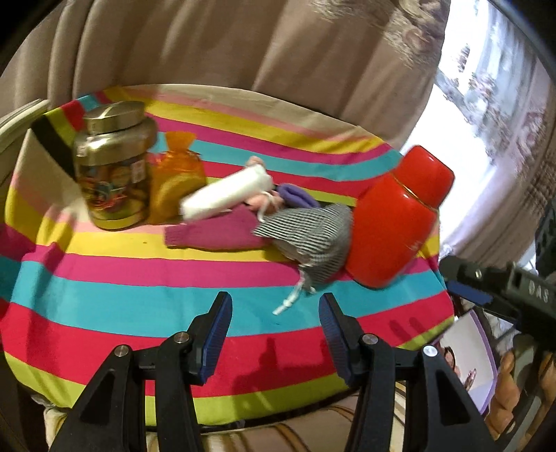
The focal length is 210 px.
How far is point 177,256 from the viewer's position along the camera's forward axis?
0.886 feet

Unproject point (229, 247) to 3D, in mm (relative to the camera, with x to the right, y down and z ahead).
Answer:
(-61, 11, 292)

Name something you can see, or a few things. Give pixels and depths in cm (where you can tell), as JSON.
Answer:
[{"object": "gold-lidded jar", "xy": [115, 167], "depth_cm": 20.0}, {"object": "purple-rimmed box", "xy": [465, 351]}, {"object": "striped tablecloth", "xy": [121, 306], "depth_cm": 19.6}, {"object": "orange bag", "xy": [177, 177], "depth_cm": 26.0}, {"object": "white roll", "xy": [225, 194], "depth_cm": 28.7}, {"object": "grey striped cloth pouch", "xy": [309, 236], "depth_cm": 23.6}]

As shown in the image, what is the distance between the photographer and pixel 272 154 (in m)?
0.554

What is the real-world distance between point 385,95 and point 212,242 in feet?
2.091

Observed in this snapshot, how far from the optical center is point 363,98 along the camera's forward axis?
20.20 inches

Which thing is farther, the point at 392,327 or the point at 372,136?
the point at 372,136

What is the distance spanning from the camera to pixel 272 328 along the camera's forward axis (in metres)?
0.241

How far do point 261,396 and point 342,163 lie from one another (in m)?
0.631

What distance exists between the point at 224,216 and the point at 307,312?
0.575 ft

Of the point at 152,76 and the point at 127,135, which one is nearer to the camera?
the point at 127,135

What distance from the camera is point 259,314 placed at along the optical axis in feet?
0.820

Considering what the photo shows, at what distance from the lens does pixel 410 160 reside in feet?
0.764

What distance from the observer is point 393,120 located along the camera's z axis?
53.4 centimetres

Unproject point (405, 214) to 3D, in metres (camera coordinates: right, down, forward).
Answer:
(0.174, -0.033, 0.246)

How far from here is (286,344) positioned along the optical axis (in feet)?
0.759

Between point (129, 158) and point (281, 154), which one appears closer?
point (129, 158)

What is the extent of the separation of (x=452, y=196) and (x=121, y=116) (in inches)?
57.64
